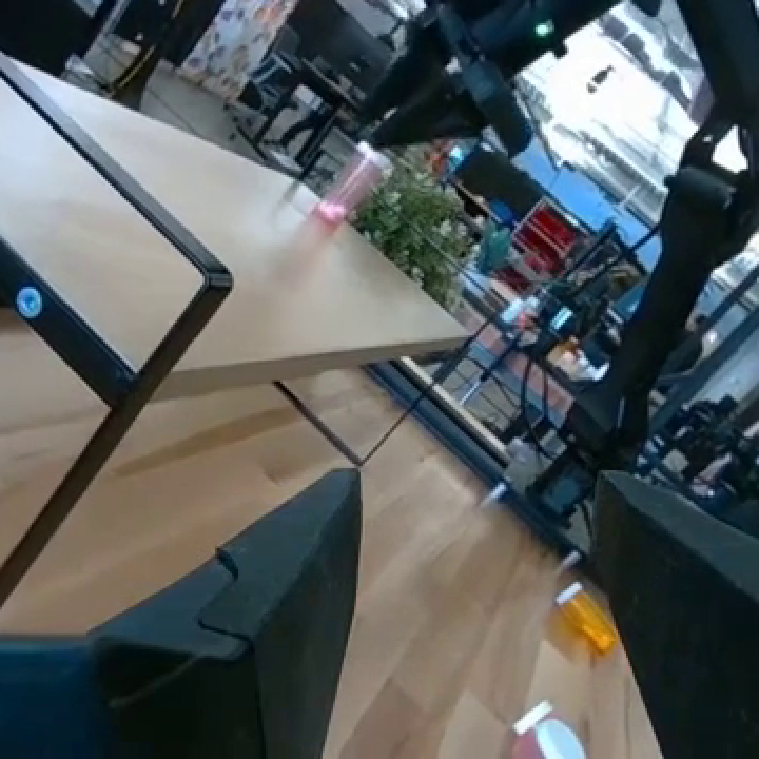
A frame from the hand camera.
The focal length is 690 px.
### The gripper tips — how far from the pink bottle at pixel (365, 169)? I need it in mm.
425 mm

